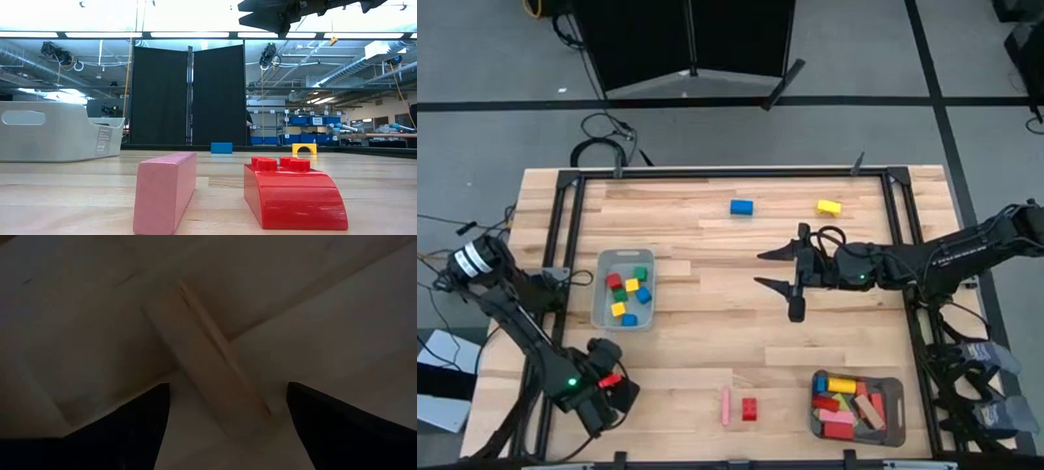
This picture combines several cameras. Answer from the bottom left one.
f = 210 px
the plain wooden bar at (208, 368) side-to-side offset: Left by 11 millimeters
